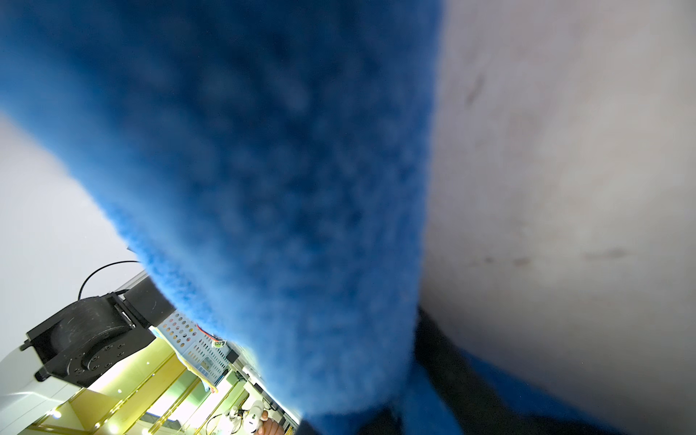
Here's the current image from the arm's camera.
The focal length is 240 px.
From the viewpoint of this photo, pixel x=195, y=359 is 0.593 metres away.
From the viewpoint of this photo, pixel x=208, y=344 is 0.623 metres away.
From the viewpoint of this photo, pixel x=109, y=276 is 0.598 metres away.
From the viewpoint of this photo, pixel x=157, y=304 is 0.346 metres away.
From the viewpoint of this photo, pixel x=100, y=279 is 0.590 metres away.
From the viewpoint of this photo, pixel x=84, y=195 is 0.535 metres away.
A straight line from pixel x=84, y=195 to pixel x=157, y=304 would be 0.393 metres long.
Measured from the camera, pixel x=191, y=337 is 0.567 metres away.
